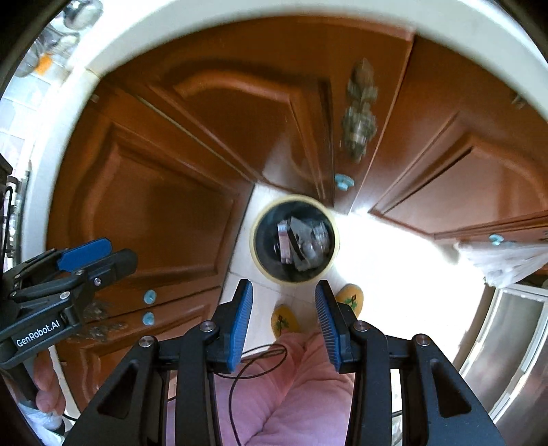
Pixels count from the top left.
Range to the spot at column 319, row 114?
21.5 centimeters
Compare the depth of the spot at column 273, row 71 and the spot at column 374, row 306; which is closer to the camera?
the spot at column 273, row 71
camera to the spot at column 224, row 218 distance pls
67.4 centimeters
